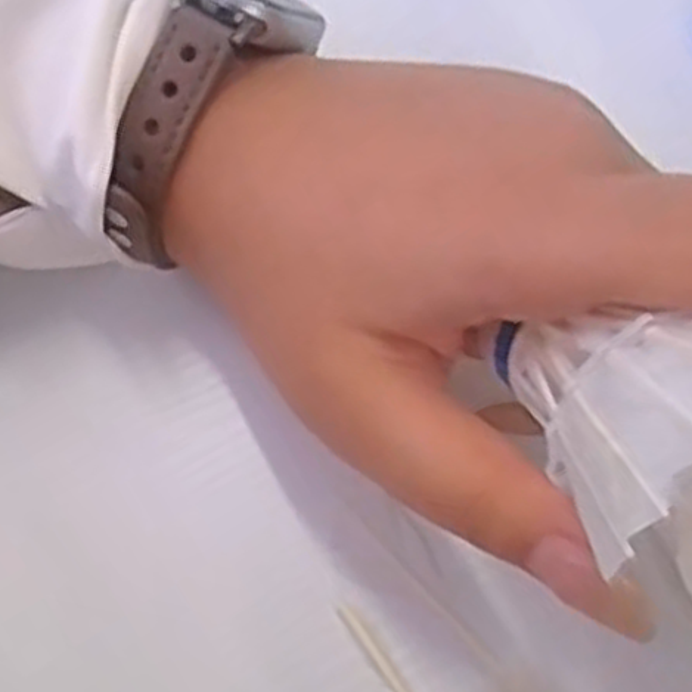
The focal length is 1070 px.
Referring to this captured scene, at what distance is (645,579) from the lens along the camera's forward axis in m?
0.19

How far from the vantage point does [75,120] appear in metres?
0.21

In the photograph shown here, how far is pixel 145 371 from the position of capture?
25.4 centimetres

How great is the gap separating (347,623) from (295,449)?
0.137 ft

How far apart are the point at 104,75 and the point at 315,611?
12.4 cm

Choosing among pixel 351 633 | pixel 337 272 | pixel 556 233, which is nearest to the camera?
pixel 556 233

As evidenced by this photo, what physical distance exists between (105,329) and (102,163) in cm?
5.5

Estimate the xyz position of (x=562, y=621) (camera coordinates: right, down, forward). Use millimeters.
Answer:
(48, 61, 235)

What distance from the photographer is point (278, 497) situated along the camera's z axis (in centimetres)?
25.0

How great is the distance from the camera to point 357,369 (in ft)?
0.65

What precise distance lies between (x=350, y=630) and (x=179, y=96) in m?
0.12

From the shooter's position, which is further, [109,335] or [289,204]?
[109,335]

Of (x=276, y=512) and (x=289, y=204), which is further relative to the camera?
(x=276, y=512)

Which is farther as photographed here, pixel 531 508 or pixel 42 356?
pixel 42 356

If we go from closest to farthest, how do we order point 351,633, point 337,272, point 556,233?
point 556,233 < point 337,272 < point 351,633

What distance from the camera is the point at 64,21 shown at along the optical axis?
213 mm

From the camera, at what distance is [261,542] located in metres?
0.25

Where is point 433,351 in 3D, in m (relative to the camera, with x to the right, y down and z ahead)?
(0.017, 0.001, 0.207)

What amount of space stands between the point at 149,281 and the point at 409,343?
7.9cm

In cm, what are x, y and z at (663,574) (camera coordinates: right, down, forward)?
(5.6, 4.0, 18.8)

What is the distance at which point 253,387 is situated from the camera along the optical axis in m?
0.25

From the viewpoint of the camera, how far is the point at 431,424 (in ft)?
0.63

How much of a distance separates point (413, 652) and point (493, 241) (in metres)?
0.10
